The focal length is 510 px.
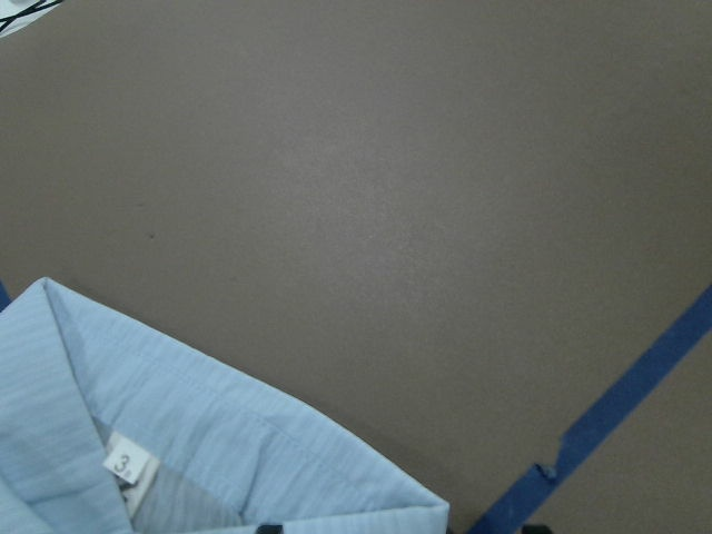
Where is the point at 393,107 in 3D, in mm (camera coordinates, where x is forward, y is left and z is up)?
(255, -18, 78)

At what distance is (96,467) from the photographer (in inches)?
7.72

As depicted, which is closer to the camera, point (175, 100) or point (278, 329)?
point (278, 329)

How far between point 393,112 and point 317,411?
148 mm

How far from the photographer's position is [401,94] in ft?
0.848

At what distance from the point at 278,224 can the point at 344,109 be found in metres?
0.071

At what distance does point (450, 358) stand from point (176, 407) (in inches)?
4.24

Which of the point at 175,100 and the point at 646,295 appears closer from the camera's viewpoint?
the point at 646,295

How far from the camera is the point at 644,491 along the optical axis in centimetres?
16.0

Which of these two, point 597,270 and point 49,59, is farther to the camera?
point 49,59

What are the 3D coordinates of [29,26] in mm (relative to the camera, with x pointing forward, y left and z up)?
(342, 219, 160)

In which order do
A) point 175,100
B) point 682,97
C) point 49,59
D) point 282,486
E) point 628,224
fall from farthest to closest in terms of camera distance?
point 49,59 → point 175,100 → point 682,97 → point 628,224 → point 282,486

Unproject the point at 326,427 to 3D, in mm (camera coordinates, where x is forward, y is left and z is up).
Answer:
(184, 11, -58)

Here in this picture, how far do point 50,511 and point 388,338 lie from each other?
143 mm

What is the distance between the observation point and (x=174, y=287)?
22.9 cm

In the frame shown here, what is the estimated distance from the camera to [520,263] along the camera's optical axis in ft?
0.674

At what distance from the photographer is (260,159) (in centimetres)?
25.5

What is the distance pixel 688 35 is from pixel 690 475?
0.201 metres

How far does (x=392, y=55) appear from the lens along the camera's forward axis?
0.892 ft

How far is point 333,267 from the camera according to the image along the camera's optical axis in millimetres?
220

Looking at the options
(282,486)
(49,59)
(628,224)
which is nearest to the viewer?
(282,486)

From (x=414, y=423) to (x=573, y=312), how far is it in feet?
0.237

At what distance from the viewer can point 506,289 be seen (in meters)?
0.201
